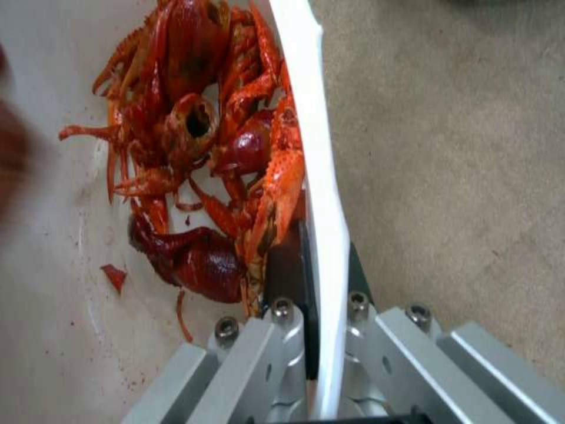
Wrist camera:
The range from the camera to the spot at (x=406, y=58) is 0.642 metres.
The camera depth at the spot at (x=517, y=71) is 0.558 metres.
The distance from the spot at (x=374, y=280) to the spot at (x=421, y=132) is 0.277 metres.
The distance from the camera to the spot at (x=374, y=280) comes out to 0.699 metres.
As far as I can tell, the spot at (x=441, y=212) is 0.629 metres from the camera.
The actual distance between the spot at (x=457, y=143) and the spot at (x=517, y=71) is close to 0.141 metres.
